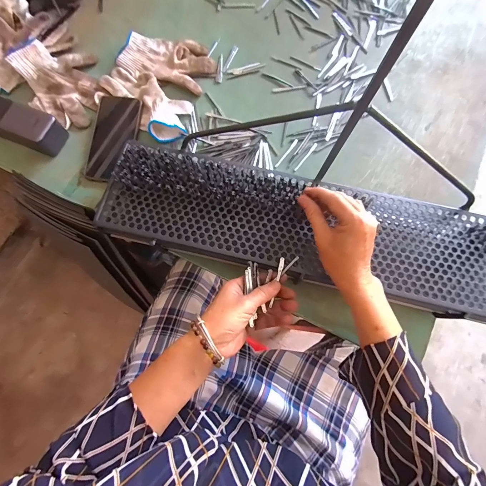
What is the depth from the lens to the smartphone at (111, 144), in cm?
48.8
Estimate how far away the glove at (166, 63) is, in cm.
52.9
